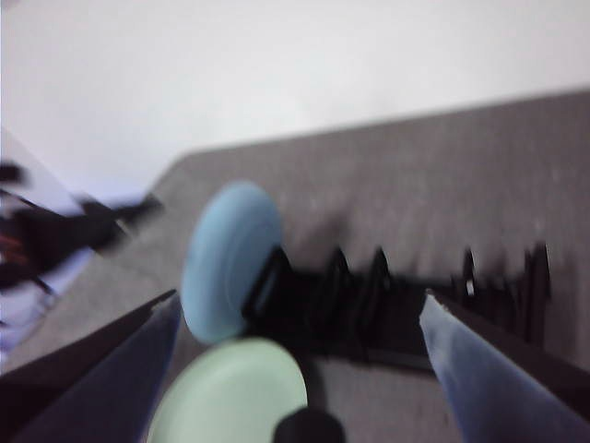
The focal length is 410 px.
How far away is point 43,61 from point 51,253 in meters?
0.849

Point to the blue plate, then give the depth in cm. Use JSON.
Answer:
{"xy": [230, 258], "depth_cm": 45.0}

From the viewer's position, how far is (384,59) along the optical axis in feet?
2.343

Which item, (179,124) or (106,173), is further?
(106,173)

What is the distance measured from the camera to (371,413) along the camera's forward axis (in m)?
0.425

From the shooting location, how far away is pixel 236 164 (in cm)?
93.1

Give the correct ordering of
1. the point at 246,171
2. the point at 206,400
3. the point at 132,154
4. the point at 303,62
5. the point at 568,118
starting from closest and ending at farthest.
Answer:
the point at 206,400, the point at 568,118, the point at 303,62, the point at 246,171, the point at 132,154

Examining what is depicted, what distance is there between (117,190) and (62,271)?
1.035 m

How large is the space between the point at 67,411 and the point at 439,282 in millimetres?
458

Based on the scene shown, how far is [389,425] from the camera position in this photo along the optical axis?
41.0 cm

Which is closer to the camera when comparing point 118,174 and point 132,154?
point 132,154

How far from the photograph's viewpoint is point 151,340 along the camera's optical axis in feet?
0.351

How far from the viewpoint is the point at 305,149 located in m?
0.852

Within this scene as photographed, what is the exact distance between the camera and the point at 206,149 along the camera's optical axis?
105.6 cm

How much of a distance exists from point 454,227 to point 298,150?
40.7 cm

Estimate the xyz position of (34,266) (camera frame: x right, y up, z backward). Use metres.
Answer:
(-0.232, -0.040, -0.362)

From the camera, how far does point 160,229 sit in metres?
0.860

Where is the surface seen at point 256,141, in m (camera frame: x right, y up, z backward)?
(-0.107, 0.184, -0.970)
